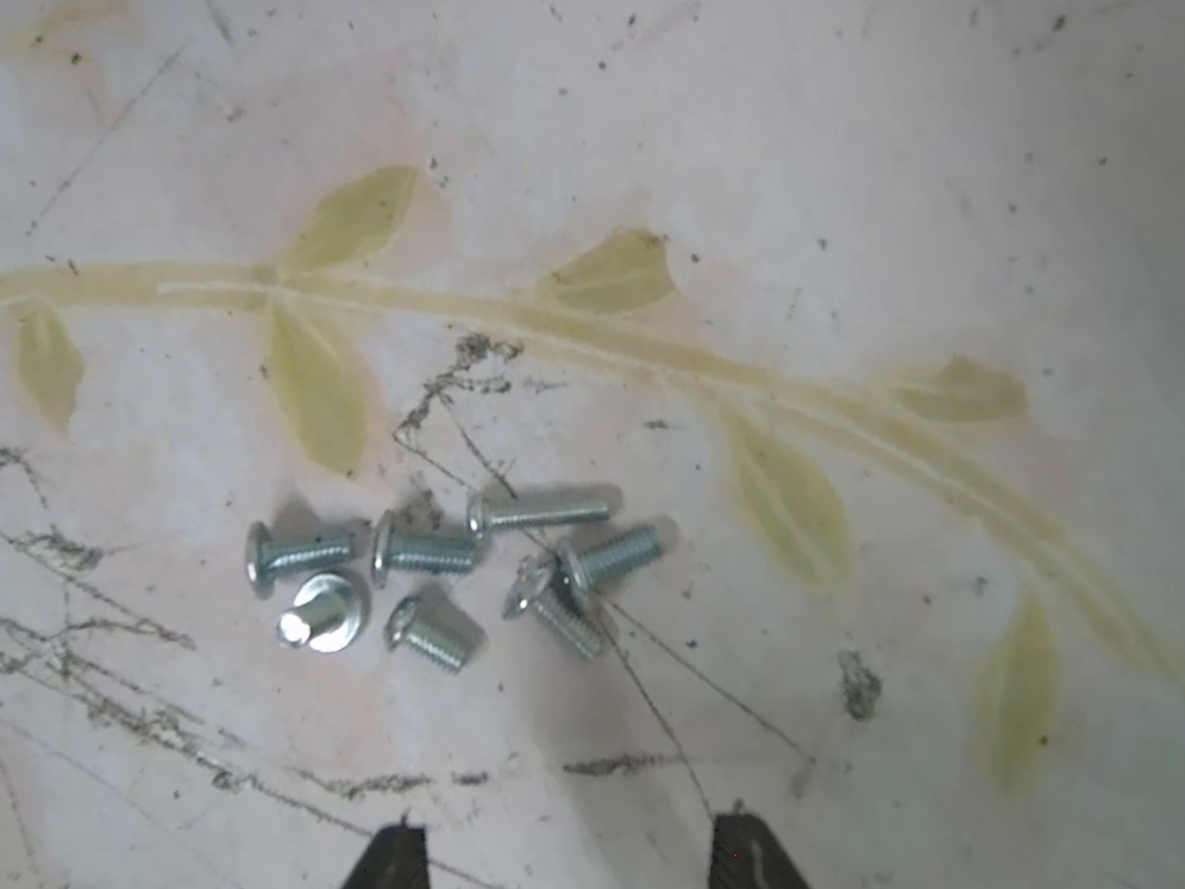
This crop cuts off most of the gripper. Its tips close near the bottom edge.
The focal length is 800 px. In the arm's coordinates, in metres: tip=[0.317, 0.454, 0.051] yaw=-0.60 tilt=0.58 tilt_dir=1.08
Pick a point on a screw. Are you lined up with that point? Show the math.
Screw: at (418, 628)
Spot straight below the gripper: (578, 775)
Offset right in the image ≈ -0.026 m
Offset up in the image ≈ 0.021 m
Image right, in the arm's axes = (cos(yaw), sin(yaw)) = (cos(-0.60), sin(-0.60)) = (0.825, -0.565)
Image up, in the arm's axes = (-sin(yaw), cos(yaw)) = (0.565, 0.825)
Move = offset right × image right + offset up × image up = -0.026 × (0.825, -0.565) + 0.021 × (0.565, 0.825) = (-0.010, 0.032) m
Goal = tip + move = (0.317, 0.454) + (-0.010, 0.032) = (0.307, 0.486) m
Length of the move = √((-0.010)² + 0.032²) = 0.034 m
Lined up (within 0.02 m)? 0.034 ≥ 0.02, so no
